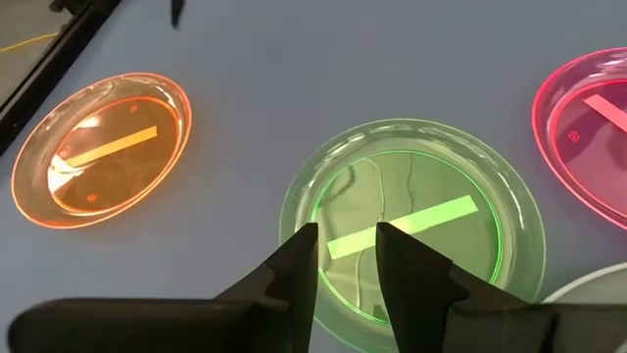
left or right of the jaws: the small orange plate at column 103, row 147 left
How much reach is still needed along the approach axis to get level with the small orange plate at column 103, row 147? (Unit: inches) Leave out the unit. 7.0
